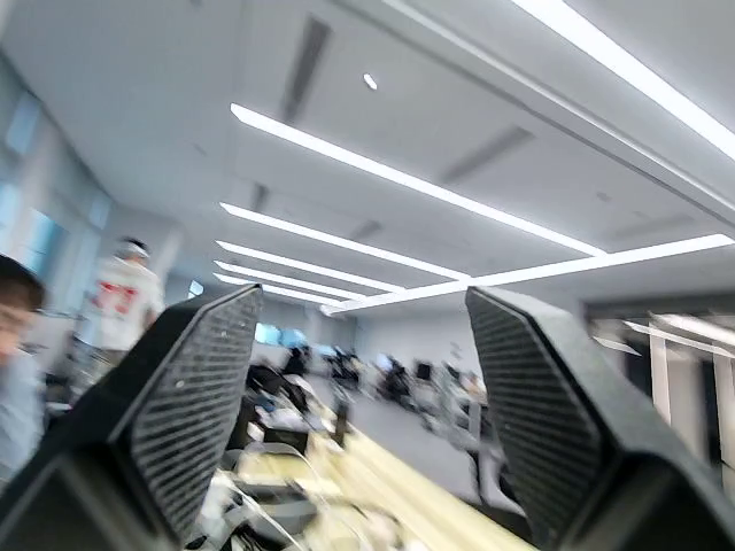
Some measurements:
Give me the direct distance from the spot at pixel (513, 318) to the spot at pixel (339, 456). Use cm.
123.6cm.
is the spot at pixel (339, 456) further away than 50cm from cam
Yes.
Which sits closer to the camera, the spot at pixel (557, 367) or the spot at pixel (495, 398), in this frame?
The spot at pixel (557, 367).
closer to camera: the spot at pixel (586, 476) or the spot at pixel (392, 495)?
The spot at pixel (586, 476).
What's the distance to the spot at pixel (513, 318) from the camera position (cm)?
7.3cm.
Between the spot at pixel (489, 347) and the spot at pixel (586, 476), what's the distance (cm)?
3.4cm.
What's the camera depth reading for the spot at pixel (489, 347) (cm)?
8.4cm.
